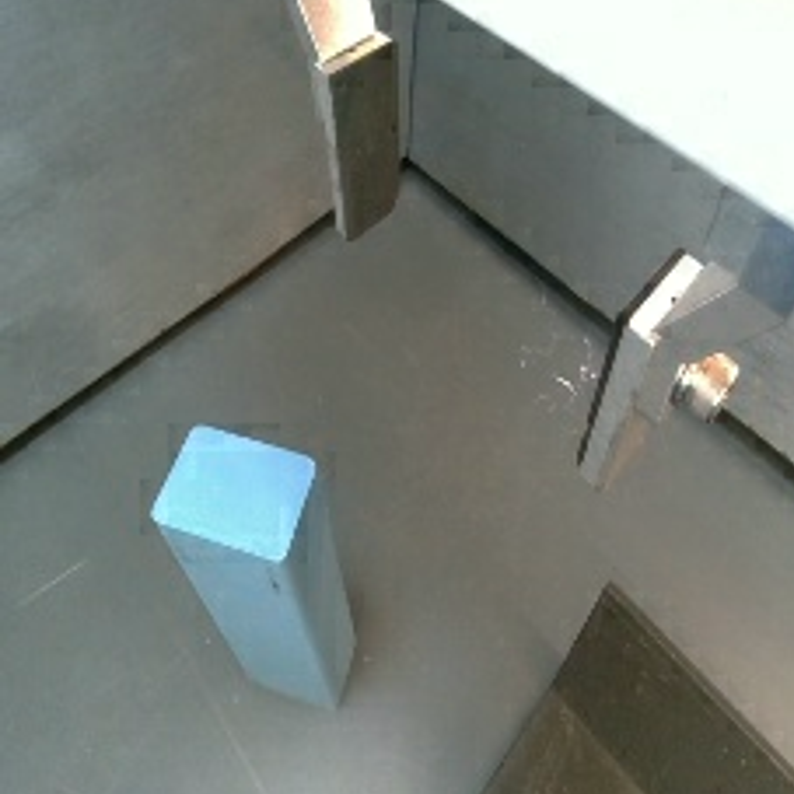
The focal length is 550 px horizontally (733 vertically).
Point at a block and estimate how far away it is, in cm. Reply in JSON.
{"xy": [246, 522], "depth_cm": 14.8}
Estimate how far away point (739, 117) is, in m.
0.067
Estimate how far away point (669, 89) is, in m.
0.071
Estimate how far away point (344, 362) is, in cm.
31.0
